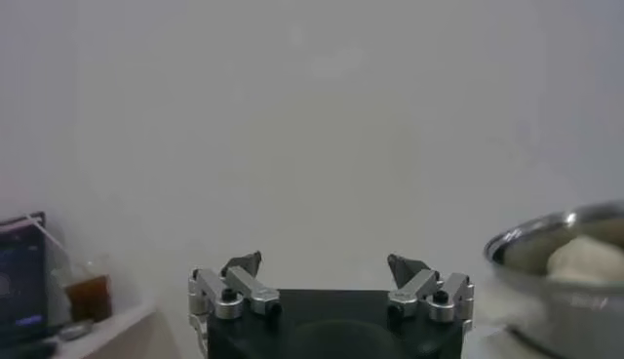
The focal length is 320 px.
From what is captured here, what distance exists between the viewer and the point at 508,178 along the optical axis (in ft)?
2.005

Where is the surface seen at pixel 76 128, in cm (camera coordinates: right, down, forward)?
(-52.2, -12.5, 70.6)

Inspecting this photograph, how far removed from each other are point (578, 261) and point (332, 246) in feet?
1.273

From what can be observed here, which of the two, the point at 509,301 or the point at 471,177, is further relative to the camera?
the point at 471,177

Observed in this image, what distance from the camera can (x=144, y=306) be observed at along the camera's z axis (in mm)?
674

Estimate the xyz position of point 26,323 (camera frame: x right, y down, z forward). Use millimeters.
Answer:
(-578, 280, 647)

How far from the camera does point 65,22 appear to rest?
27.83 inches

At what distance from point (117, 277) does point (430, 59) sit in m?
0.798

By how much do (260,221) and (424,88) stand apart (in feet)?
1.380

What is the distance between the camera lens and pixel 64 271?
0.637 metres

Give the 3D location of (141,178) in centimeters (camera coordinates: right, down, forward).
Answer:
(-36.7, -1.5, 68.9)

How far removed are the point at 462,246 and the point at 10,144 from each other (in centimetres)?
100.3

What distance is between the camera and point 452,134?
62.1 cm

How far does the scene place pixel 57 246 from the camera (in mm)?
701

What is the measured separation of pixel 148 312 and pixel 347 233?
0.447 metres

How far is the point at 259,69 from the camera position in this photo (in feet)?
2.166

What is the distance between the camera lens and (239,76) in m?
0.665

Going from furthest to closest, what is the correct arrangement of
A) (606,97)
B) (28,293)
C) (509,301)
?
(28,293), (606,97), (509,301)

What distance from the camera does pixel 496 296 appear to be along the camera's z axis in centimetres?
30.3

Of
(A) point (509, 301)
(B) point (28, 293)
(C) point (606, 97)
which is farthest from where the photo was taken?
(B) point (28, 293)

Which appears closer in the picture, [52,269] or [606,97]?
[606,97]

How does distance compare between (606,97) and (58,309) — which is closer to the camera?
(606,97)

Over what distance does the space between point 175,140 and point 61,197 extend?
0.294m
